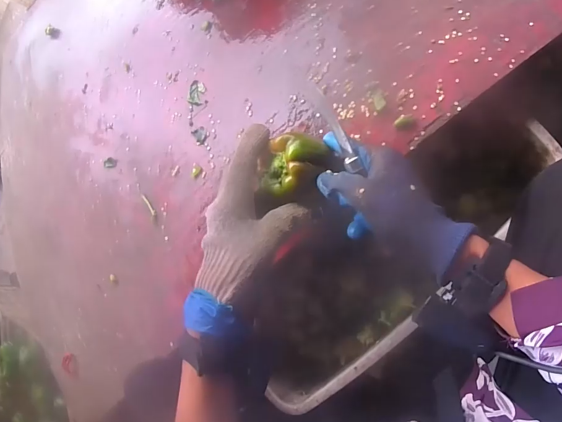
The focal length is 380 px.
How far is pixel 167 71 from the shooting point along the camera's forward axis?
0.555 metres

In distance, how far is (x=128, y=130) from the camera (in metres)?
0.568

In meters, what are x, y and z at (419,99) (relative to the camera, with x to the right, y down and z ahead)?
(0.147, -0.123, 0.384)

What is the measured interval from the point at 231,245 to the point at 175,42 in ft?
1.339

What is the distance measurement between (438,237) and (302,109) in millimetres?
248

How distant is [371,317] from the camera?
51.6 cm

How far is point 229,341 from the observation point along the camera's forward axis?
316mm

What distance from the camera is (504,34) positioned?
34.9 cm

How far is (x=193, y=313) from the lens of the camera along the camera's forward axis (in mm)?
319

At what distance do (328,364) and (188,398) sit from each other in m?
0.316

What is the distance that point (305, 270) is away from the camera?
0.586 meters

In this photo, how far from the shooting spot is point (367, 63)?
0.420m

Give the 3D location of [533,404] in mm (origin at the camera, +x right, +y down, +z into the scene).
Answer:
(221, 189, 266)

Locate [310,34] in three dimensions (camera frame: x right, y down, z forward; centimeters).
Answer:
(2.7, -22.8, 46.2)

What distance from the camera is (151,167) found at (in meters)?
0.530

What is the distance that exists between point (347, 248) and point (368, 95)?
0.715ft
